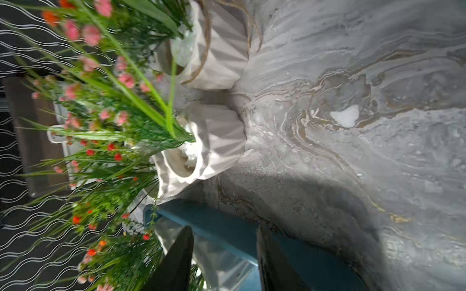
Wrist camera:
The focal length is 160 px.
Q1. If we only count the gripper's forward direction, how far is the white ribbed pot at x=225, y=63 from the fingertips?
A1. 0.133 meters

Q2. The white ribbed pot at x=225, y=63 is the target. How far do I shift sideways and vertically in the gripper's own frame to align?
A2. left by 0.002 meters, up by 0.081 meters

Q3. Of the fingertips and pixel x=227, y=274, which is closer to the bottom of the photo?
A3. pixel x=227, y=274

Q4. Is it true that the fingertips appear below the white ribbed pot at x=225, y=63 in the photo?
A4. yes

